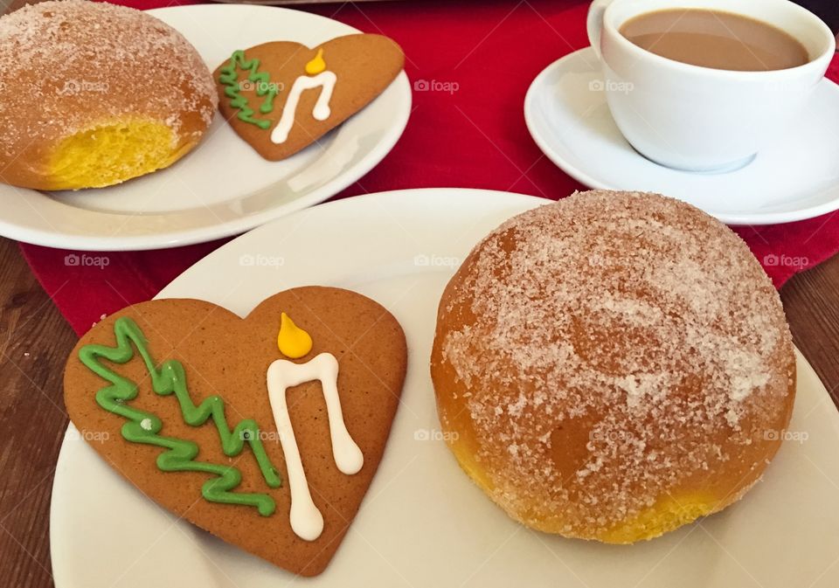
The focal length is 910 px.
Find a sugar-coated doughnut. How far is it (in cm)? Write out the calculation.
Position in the image: (612, 366)
Edge pixels: (433, 353), (793, 379)
Apparent size = sqrt((793 - 433)**2 + (379 - 353)**2) = 361 px
Physical size ~ 8.8 cm
Depth = focal length * physical size / apparent size = 910 * 8.8 / 361 = 22.2 cm
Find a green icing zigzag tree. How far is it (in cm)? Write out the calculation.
Position in the image: (190, 414)
Edge pixels: (89, 344), (274, 508)
Apparent size = sqrt((274 - 89)**2 + (508 - 344)**2) = 247 px
Physical size ~ 6.6 cm
Depth = focal length * physical size / apparent size = 910 * 6.6 / 247 = 24.3 cm
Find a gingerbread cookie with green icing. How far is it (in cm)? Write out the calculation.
Position in the image: (246, 412)
Edge pixels: (65, 386), (387, 433)
Apparent size = sqrt((387 - 65)**2 + (433 - 386)**2) = 325 px
Physical size ~ 8.9 cm
Depth = focal length * physical size / apparent size = 910 * 8.9 / 325 = 24.9 cm
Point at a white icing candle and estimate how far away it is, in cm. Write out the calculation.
Position in the image: (291, 451)
Edge pixels: (307, 362), (314, 540)
Apparent size = sqrt((314 - 307)**2 + (540 - 362)**2) = 178 px
Physical size ~ 4.8 cm
Depth = focal length * physical size / apparent size = 910 * 4.8 / 178 = 24.5 cm
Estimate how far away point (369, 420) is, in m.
0.252
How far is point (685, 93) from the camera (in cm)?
30.2
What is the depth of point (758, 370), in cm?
21.9
